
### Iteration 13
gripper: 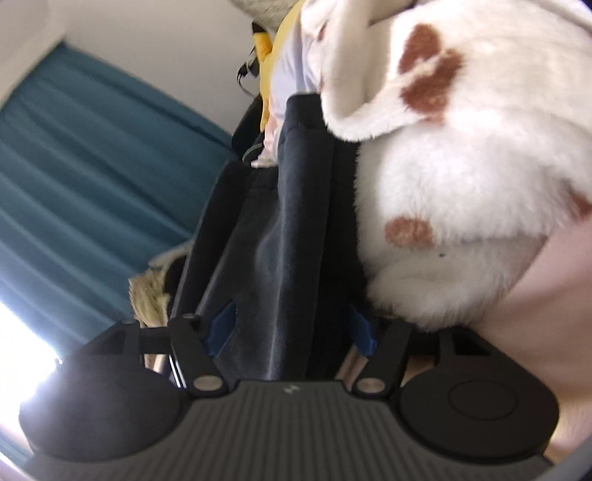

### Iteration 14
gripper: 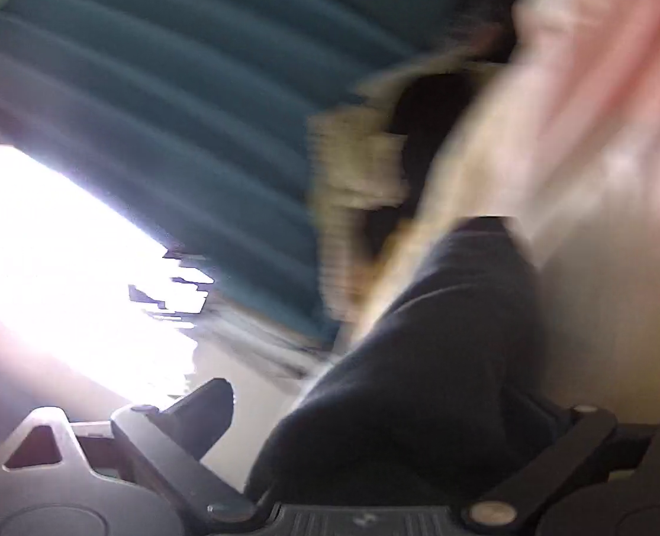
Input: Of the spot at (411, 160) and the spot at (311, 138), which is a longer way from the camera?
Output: the spot at (311, 138)
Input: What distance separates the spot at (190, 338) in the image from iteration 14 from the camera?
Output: 173 centimetres
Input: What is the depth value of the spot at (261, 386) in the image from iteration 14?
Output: 169 centimetres
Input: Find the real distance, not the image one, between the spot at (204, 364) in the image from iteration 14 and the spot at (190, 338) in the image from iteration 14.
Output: 12 centimetres
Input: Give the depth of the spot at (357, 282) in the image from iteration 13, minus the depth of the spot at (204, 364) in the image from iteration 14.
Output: -159 centimetres
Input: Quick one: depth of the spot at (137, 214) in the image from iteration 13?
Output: 136 centimetres
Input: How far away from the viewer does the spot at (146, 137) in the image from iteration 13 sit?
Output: 142 centimetres
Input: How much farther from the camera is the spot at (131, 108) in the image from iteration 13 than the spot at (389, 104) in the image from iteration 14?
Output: 30 centimetres
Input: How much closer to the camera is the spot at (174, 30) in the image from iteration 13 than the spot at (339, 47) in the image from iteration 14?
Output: 40 centimetres
